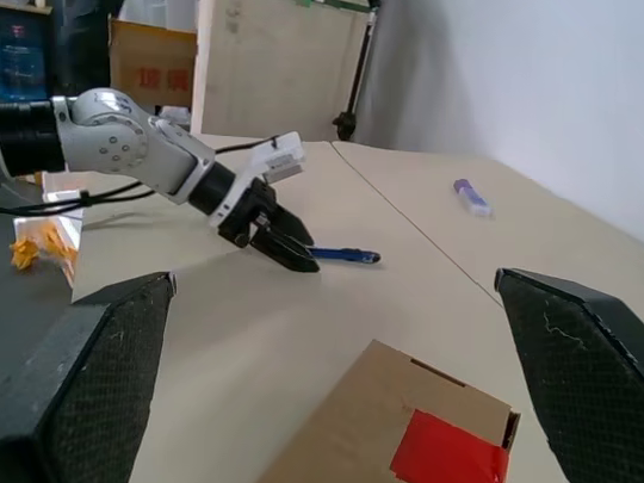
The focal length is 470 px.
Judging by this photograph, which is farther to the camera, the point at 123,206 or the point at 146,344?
the point at 123,206

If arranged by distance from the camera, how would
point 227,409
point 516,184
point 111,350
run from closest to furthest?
point 111,350 < point 227,409 < point 516,184

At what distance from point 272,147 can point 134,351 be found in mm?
357

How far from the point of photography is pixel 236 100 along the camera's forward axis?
1.22 m

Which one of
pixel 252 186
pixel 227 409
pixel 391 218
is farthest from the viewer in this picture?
pixel 391 218

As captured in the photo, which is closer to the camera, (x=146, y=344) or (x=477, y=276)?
(x=146, y=344)

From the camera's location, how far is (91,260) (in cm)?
41.6

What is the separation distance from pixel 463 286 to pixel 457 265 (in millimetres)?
46

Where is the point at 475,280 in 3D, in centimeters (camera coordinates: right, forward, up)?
(16.6, 51.0, -4.2)

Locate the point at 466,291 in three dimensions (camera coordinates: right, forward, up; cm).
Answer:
(14.9, 48.6, -5.1)

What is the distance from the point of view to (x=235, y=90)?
1.20 meters

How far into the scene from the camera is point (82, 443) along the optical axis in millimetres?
61

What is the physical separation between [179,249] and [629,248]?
2.075 ft

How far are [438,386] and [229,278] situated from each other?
0.753 feet

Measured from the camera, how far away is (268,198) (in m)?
0.43

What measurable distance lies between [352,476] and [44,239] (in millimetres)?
1323

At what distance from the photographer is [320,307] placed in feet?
1.36

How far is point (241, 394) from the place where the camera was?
31.3 cm

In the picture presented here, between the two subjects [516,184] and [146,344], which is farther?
[516,184]

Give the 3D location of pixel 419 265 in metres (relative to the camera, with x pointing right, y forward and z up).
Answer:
(0.106, 0.518, -0.026)

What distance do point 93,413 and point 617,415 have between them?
0.07 metres

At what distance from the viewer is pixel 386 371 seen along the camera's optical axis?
27.3 centimetres

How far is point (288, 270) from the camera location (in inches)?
18.13
